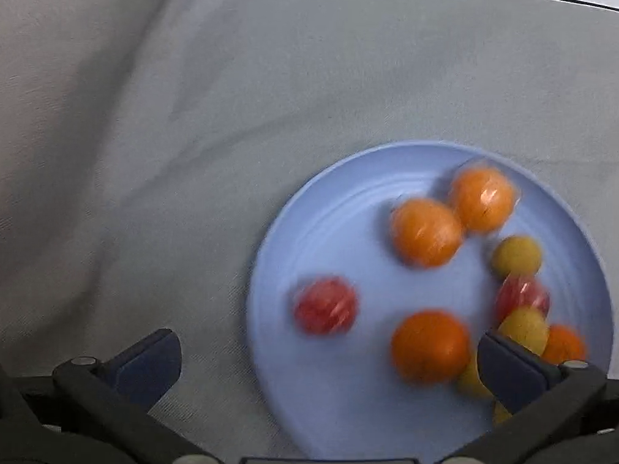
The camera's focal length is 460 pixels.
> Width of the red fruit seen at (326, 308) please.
That'd be about 0.03 meters.
